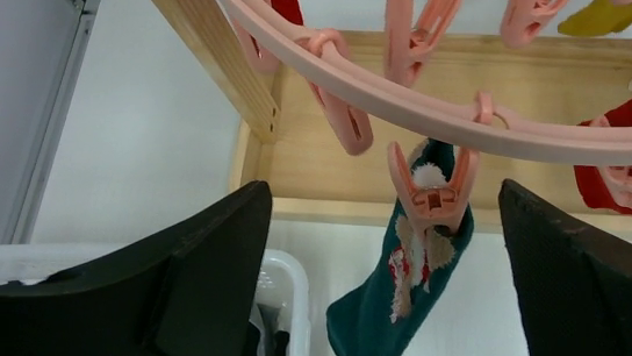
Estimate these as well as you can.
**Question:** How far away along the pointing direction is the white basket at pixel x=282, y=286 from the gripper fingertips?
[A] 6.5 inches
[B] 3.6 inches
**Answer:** B

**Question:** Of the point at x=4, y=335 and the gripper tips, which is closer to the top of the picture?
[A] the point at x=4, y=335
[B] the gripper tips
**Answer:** B

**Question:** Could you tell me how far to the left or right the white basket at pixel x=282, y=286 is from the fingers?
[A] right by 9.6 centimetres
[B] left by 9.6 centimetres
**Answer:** B

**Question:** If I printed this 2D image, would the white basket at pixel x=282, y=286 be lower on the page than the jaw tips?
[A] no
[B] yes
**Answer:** B

